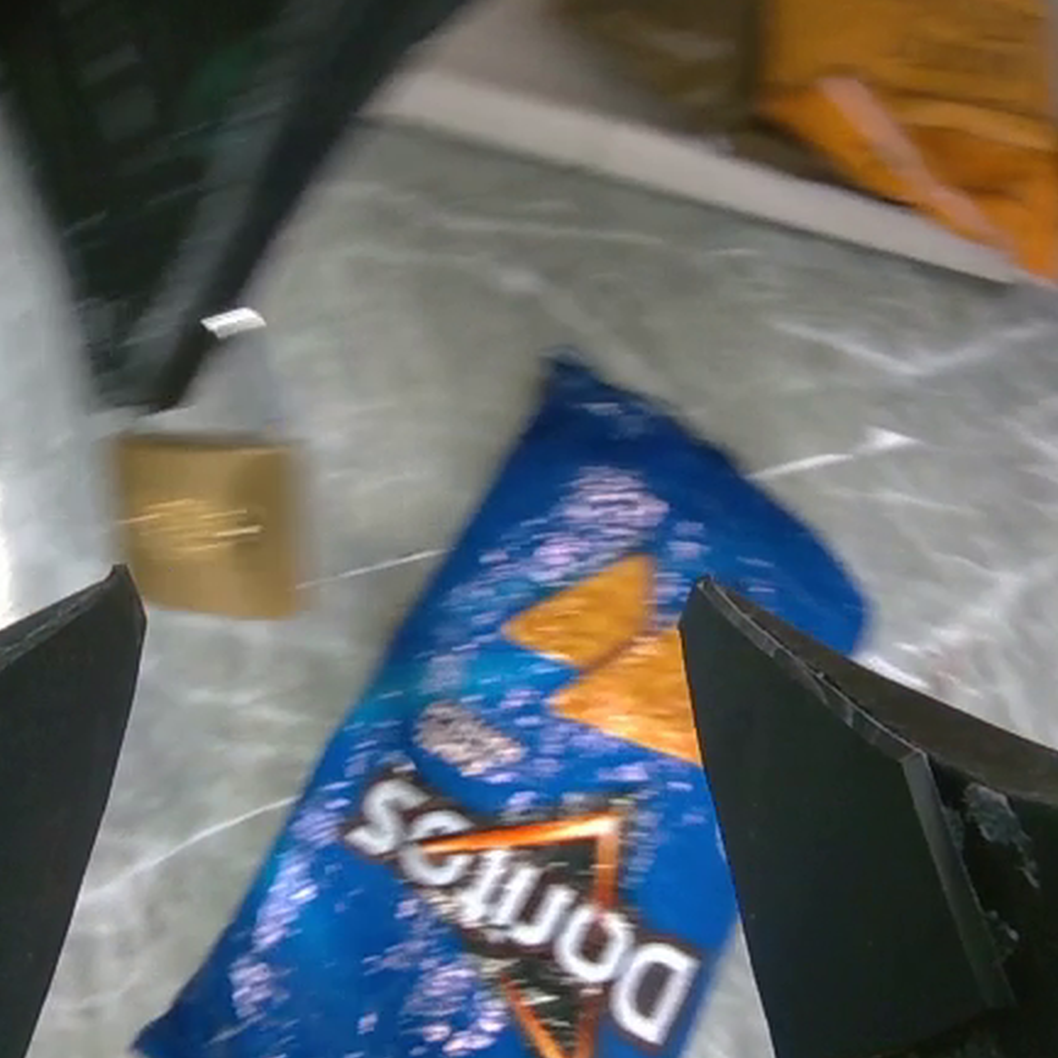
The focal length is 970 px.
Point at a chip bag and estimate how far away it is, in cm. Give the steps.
Location: (489, 895)
Edges: (356, 704), (729, 933)
Apparent size = √((729 − 356)² + (933 − 704)²) = 438 px
Physical size ≈ 15.9 cm
Distance from the camera = focal length × physical size / apparent size = 970 × 15.9 / 438 = 35.2 cm
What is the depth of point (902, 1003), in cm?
7.9
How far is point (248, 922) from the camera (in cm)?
32.3
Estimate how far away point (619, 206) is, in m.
0.460
